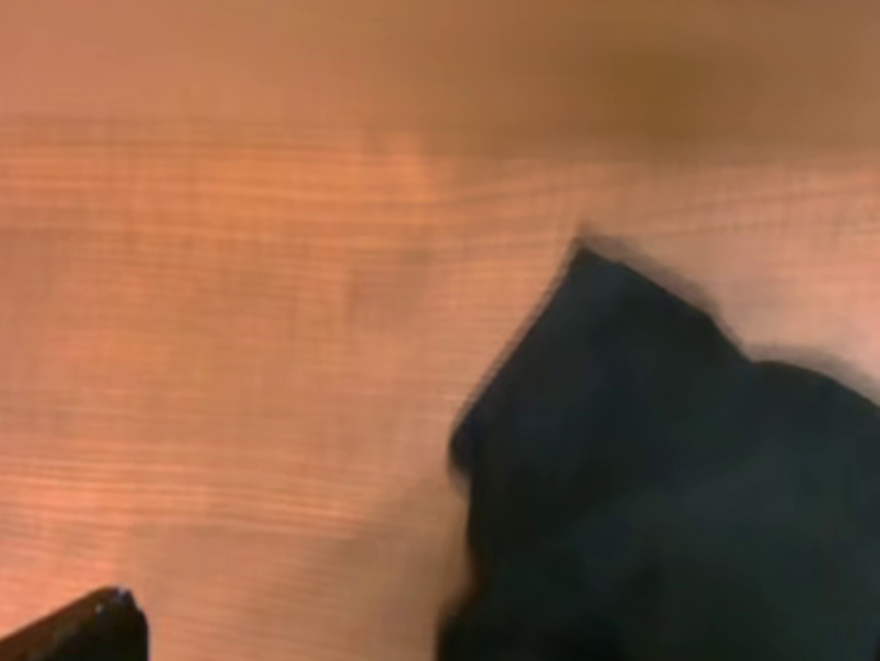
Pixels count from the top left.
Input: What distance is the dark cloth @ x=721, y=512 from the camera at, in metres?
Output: 0.254
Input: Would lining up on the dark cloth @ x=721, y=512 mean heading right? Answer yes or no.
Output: yes
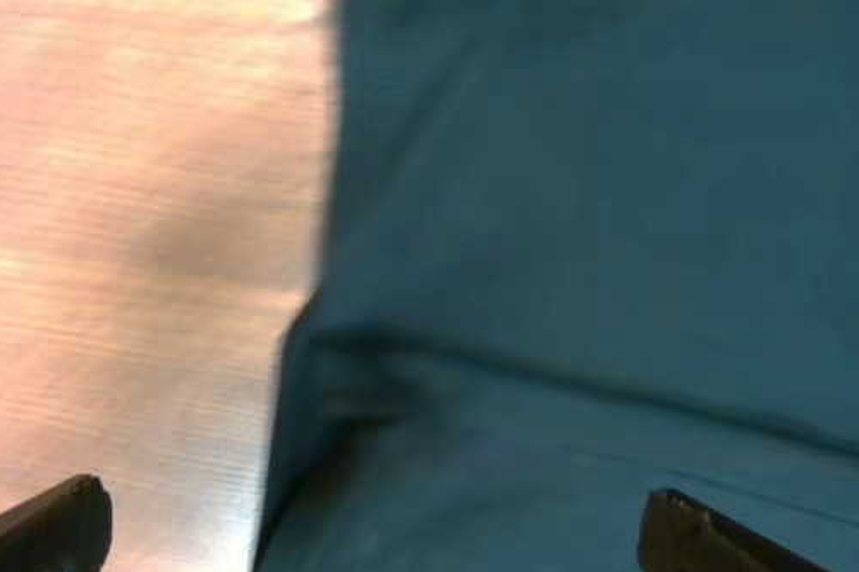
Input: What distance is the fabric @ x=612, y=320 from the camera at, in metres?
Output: 0.243
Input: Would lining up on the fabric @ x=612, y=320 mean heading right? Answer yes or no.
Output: yes
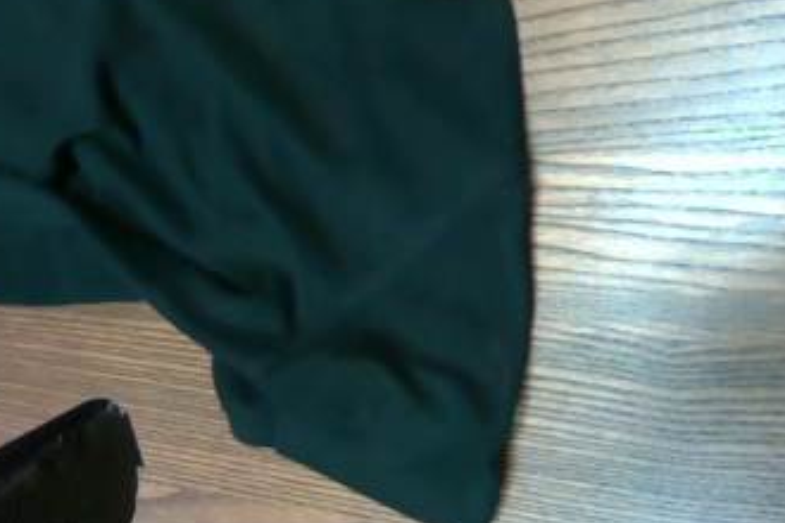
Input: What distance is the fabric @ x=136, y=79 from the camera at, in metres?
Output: 0.388
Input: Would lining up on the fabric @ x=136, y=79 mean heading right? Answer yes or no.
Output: no
